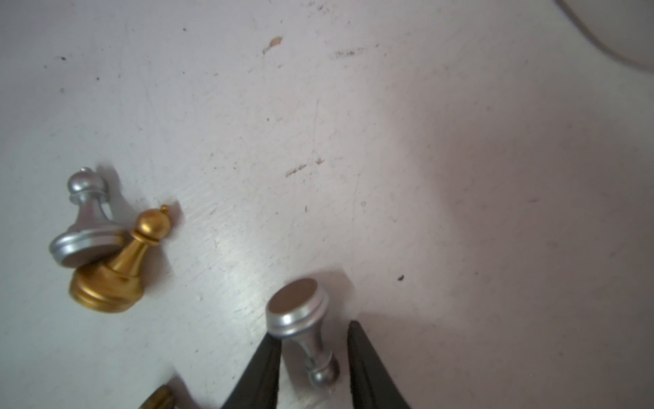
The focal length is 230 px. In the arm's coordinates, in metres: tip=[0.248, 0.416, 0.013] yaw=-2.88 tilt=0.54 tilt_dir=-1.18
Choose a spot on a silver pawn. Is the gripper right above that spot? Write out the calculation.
Silver pawn: pixel (301, 315)
Where the gripper would land: (317, 334)
Offset right in the picture ~ -0.004 m
Offset up in the picture ~ 0.012 m
Picture right, in the arm's axes = (cos(yaw), sin(yaw)) = (cos(-2.88), sin(-2.88)) = (-0.966, -0.259)
Picture up, in the arm's axes = (-sin(yaw), cos(yaw)) = (0.259, -0.966)
Move = offset right * picture right + offset up * picture up = -0.004 * (-0.966, -0.259) + 0.012 * (0.259, -0.966) = (0.007, -0.011) m
Goal = tip + move = (0.248, 0.416) + (0.007, -0.011) = (0.255, 0.405) m
Length of the move = sqrt(0.007**2 + (-0.011)**2) = 0.013 m
Lined up (within 0.02 m)? 0.013 < 0.02, so yes
